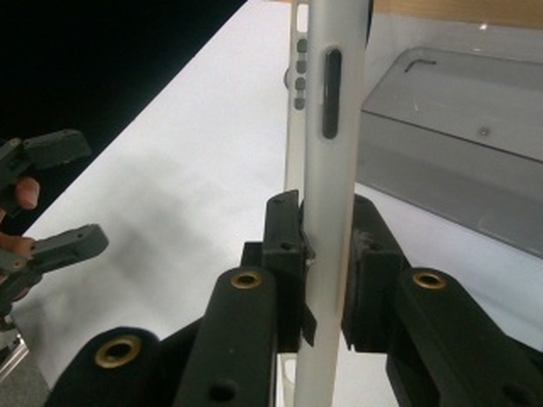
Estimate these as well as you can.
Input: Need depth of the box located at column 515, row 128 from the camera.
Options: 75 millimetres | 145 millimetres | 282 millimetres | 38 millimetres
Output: 282 millimetres
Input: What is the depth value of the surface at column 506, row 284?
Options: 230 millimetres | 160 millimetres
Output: 230 millimetres
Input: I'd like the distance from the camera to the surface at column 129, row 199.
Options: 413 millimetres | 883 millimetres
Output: 413 millimetres
